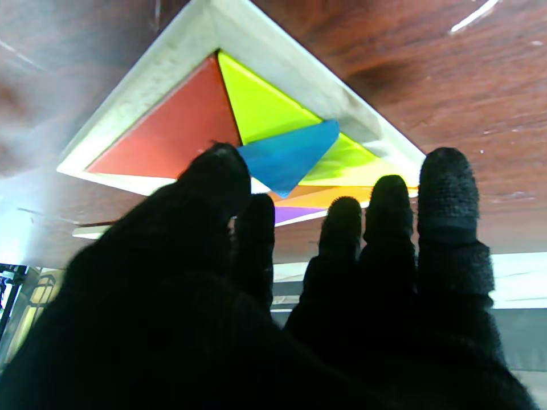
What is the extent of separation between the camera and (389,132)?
0.140 m

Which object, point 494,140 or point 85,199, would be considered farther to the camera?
point 85,199

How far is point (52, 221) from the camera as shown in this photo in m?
0.334

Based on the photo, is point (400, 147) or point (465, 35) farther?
point (400, 147)

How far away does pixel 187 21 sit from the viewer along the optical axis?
0.295ft

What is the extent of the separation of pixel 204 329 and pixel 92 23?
10.3cm

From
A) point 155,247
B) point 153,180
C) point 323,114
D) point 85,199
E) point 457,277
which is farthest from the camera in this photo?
point 85,199

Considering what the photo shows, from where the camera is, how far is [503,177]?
0.190 metres

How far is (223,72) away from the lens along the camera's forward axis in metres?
0.105

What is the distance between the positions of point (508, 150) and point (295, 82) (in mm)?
131

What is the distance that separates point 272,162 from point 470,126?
0.321ft

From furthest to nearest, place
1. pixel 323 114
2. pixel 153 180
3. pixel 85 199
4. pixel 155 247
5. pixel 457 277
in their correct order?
1. pixel 85 199
2. pixel 153 180
3. pixel 323 114
4. pixel 457 277
5. pixel 155 247

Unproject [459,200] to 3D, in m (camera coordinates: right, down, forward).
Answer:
(0.058, -0.001, 0.093)

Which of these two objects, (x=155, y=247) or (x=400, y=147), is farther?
(x=400, y=147)

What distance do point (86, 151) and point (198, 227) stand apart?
0.121 m

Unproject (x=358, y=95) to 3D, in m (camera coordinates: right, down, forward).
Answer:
(0.035, -0.045, 0.124)

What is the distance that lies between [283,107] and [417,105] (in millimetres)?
60

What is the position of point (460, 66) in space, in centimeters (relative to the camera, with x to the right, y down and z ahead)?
(6.9, -5.1, 10.9)

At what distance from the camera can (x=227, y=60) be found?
10.0 centimetres

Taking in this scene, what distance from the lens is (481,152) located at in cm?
16.4

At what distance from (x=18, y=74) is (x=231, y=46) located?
3.69 inches

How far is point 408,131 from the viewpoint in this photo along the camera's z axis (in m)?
0.149

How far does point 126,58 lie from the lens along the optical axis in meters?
0.117
